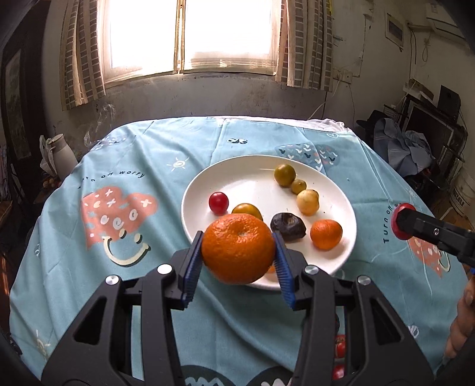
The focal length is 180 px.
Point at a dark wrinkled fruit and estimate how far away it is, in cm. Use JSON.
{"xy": [288, 227], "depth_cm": 22.2}
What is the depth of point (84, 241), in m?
0.19
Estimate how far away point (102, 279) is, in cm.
16.1
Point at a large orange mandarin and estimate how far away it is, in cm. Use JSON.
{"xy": [238, 248], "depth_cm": 9.1}
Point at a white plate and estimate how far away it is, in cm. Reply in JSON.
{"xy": [196, 189], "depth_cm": 27.5}
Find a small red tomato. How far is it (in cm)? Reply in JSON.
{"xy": [218, 203], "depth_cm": 25.3}
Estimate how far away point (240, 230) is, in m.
0.10
